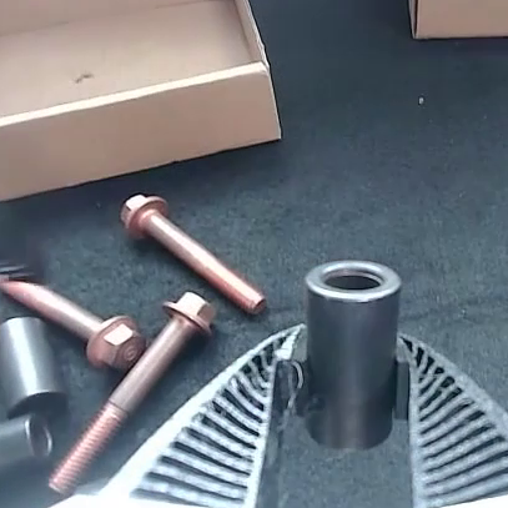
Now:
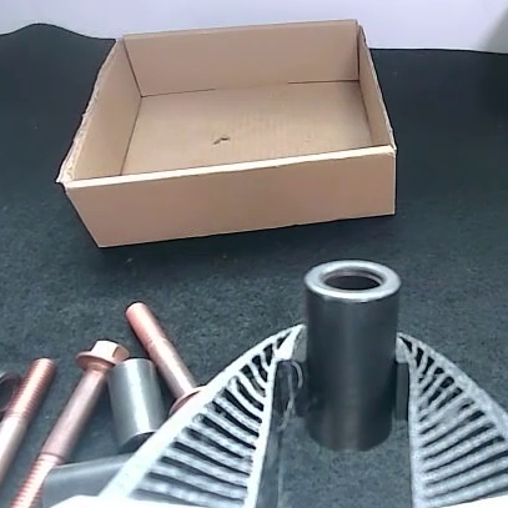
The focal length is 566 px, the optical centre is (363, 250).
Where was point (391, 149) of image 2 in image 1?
[263, 66]
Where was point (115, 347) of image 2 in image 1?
out of view
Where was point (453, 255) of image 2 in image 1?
[347, 174]
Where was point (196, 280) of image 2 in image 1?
[69, 233]
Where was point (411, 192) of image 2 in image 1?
[299, 113]
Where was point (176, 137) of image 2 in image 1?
[32, 79]
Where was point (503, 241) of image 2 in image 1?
[397, 154]
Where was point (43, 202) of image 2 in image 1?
out of view
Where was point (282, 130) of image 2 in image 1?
[152, 59]
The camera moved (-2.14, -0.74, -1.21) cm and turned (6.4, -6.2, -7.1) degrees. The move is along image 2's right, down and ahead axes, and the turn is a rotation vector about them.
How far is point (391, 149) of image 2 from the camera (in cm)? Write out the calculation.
Same point in image 1: (263, 66)
Lens distortion: small
Corrected for the turn = (263, 66) rotated by (-6.4, 6.2, 7.1) degrees = (346, 129)
Shift in x = 346 - 391 = -45 px
Pixels from centre = 346 - 363 = -17 px
Depth = (focal length * move right - pixels from centre * move ahead) / shift = (566 * (-2.14) - (-17) * (-1.21)) / (-45) = (-1211.24 - 20.57) / (-45) = -1231.81 / (-45) = 27.4 cm
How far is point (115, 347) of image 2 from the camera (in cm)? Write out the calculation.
Same point in image 1: out of view, so can't triangulate
Depth: about 23.4 cm
